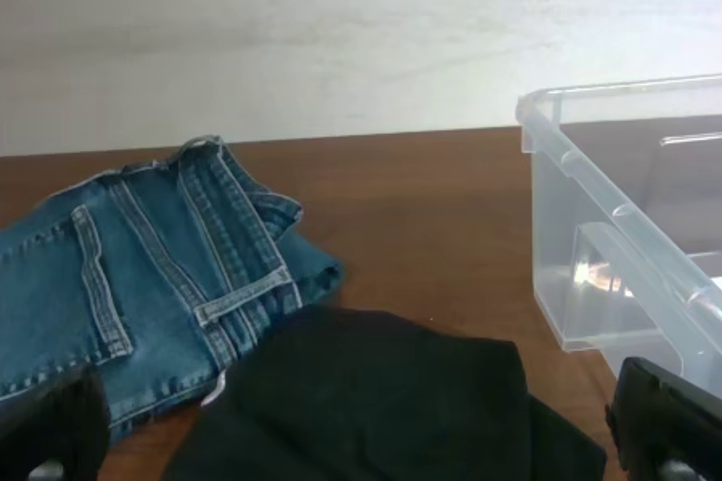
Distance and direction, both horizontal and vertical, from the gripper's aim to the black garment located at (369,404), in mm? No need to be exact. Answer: Right by 2 mm, then down by 125 mm.
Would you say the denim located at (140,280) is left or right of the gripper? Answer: Left.
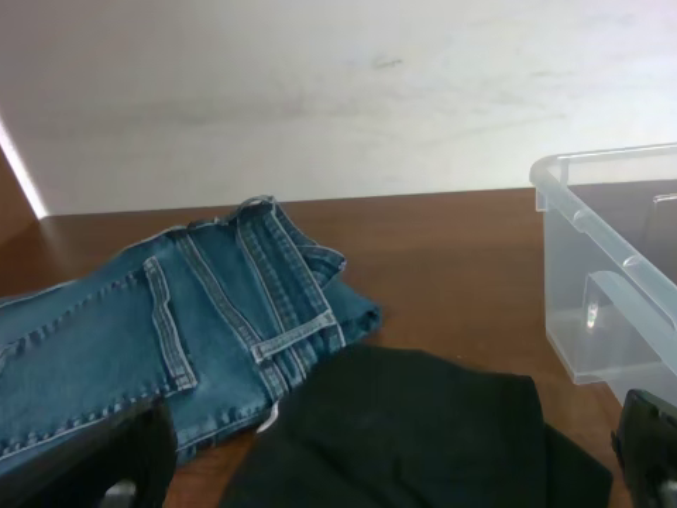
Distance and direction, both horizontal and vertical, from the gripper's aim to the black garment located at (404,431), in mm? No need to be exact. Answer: Right by 2 mm, then down by 125 mm.
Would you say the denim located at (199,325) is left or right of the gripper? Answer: Left.
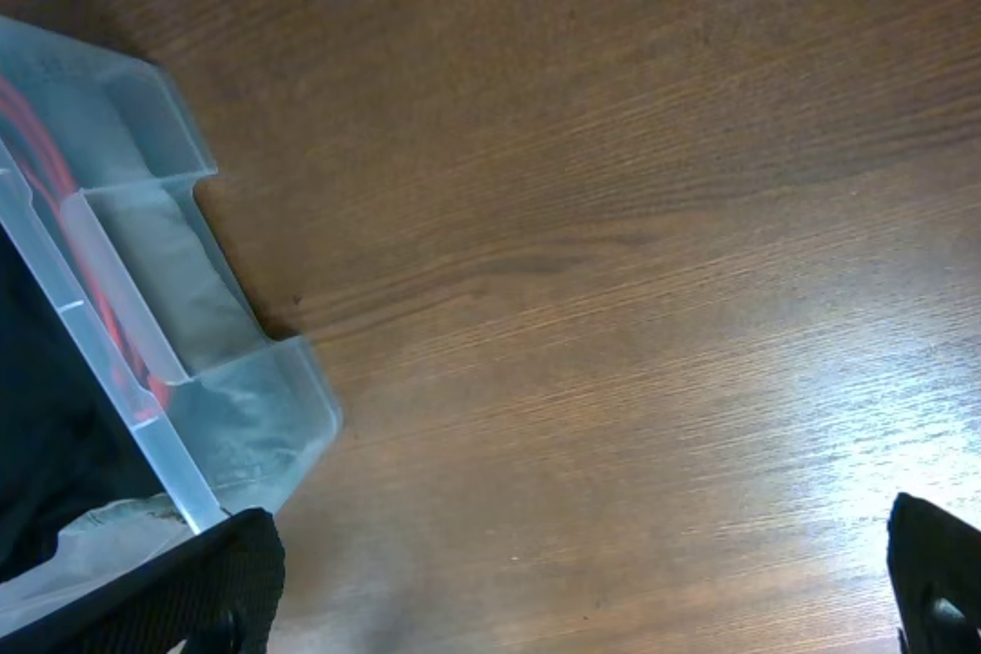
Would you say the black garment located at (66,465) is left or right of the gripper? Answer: Left.
